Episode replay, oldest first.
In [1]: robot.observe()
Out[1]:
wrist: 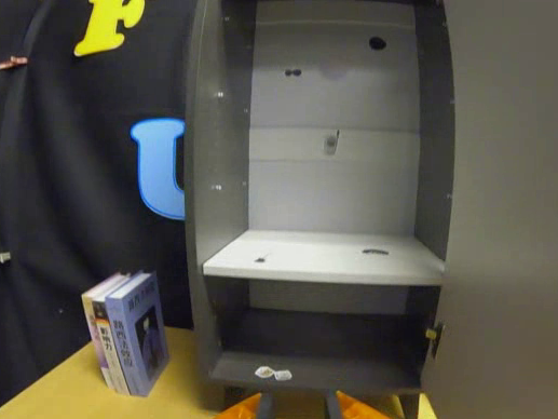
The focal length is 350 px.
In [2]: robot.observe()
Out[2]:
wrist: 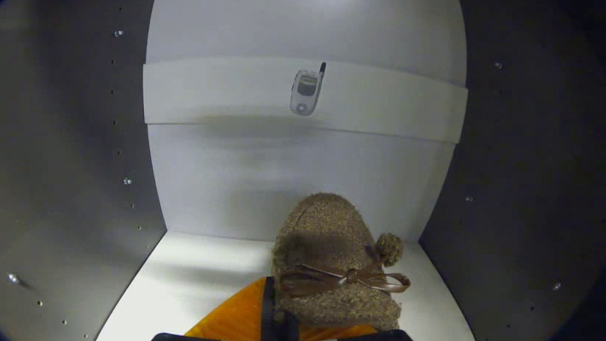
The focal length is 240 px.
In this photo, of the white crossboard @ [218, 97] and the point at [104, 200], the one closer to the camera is the point at [104, 200].
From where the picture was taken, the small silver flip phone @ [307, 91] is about 206mm away.
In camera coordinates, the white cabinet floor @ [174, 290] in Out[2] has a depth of 177mm.
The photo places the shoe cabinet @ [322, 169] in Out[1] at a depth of 702mm.
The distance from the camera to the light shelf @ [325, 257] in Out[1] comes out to 499mm.
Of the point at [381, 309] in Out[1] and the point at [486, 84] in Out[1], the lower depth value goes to the point at [486, 84] in Out[1].
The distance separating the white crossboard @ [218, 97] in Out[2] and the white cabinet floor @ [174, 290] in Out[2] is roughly 215mm.
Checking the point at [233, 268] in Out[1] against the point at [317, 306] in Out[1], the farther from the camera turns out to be the point at [317, 306] in Out[1].
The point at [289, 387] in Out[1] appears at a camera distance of 428mm.
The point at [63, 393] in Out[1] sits 497mm from the camera.
